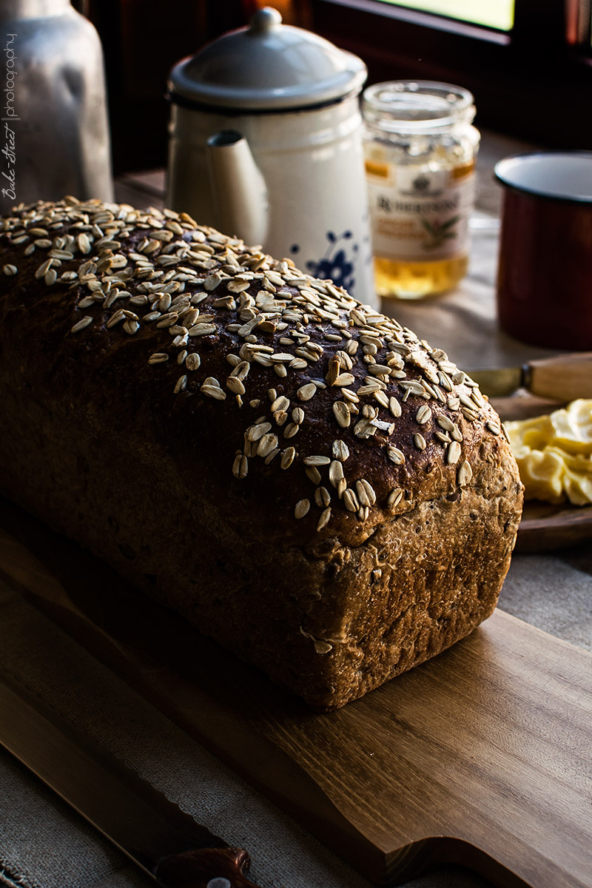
How far back from the lens is the glass bottle @ 419,185 in centimetres?
Answer:
Maybe 89.5 cm.
How far back from the lens is the jar label @ 419,210 in centimetres?
Answer:
Maybe 89.8 cm.
How far back from the lens is the teapot lid @ 268,68 in centimetres?
Answer:
Maybe 79.9 cm.
How far back from the lens is the white enamel teapot @ 276,148 in centimetres?
Answer:
Maybe 80.5 cm.
How far back from the lens is the teapot spout @ 237,188 in centimetres?
Answer:
Maybe 79.1 cm.
How far back from the lens is pixel 65,494 in centimetres?
Answer:
Maybe 71.9 cm.
